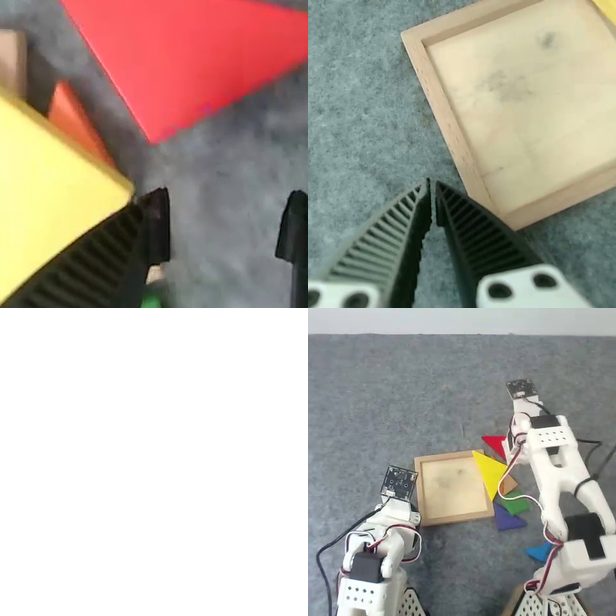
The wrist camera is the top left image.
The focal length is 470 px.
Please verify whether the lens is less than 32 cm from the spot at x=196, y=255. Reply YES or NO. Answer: YES
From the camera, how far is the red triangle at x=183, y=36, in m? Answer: 0.13 m, roughly.
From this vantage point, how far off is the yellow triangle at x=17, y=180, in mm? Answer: Estimated at 150 mm.
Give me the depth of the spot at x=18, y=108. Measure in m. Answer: Depth: 0.14 m.
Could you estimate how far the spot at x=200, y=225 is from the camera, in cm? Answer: Somewhere near 16 cm.
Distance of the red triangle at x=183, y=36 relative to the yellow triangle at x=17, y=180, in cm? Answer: 7 cm
